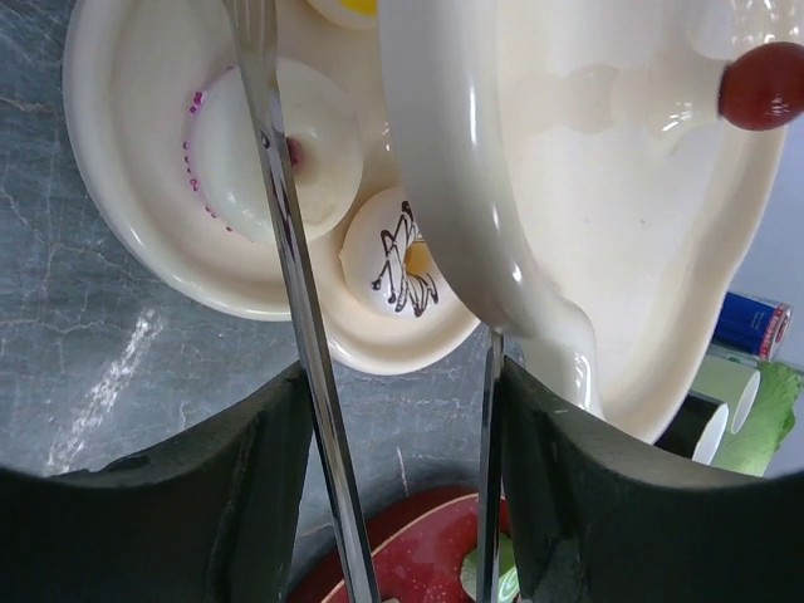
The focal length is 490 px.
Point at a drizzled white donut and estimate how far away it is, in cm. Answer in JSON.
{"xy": [392, 275], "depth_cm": 23.2}
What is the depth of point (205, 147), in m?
0.168
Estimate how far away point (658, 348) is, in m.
0.194
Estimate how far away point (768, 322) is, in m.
0.403
